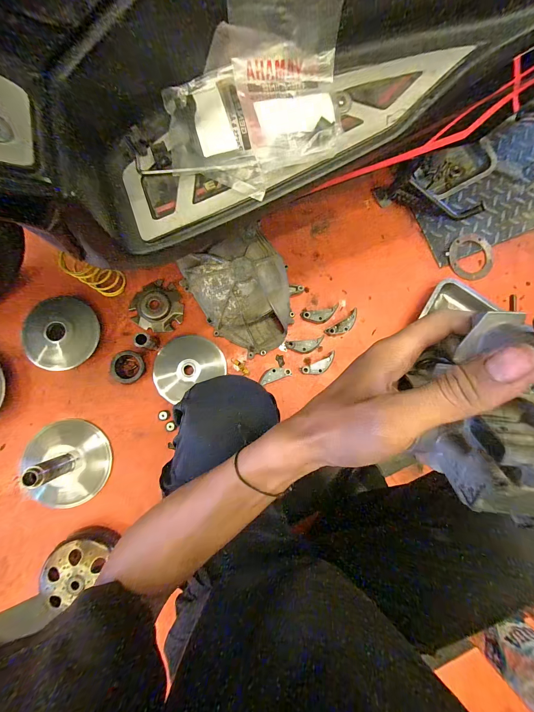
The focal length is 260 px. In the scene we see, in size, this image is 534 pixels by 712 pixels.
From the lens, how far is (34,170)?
0.159m

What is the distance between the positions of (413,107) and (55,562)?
0.932 metres

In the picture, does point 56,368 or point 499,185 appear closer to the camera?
point 56,368

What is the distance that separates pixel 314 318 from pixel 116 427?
1.703 ft

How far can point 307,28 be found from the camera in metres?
0.244

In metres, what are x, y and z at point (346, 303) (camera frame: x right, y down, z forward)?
(0.194, -0.127, 0.636)

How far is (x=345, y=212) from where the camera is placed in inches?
26.27

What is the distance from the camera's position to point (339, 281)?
25.45 inches

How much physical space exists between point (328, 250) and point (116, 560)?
2.221 ft

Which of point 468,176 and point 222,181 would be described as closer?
point 222,181

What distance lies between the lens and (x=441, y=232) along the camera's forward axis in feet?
2.182

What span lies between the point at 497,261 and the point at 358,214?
377 mm

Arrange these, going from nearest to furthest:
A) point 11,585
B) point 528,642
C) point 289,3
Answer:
point 289,3
point 528,642
point 11,585

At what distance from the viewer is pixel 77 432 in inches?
26.94

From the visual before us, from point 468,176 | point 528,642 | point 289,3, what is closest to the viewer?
point 289,3

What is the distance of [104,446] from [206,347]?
0.316 meters

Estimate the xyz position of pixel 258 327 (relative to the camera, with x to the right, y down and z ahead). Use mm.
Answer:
(-19, -65, 600)

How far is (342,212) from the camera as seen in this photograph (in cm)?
66.8

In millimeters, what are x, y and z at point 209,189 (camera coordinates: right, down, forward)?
(-60, -175, 275)

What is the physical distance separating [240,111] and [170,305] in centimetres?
42.2

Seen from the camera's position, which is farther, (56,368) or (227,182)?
(56,368)

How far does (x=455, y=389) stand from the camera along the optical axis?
4.19 inches

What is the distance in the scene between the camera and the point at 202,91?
0.877 feet
